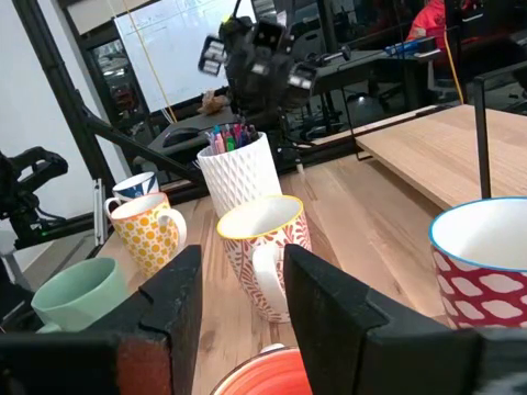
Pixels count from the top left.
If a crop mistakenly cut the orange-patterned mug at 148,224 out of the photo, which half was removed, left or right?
left
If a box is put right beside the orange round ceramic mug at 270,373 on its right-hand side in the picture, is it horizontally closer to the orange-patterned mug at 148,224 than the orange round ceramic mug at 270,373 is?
no
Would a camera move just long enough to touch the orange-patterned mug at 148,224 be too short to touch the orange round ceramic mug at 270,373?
no
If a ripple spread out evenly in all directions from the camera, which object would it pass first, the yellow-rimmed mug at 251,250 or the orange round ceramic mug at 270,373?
the orange round ceramic mug
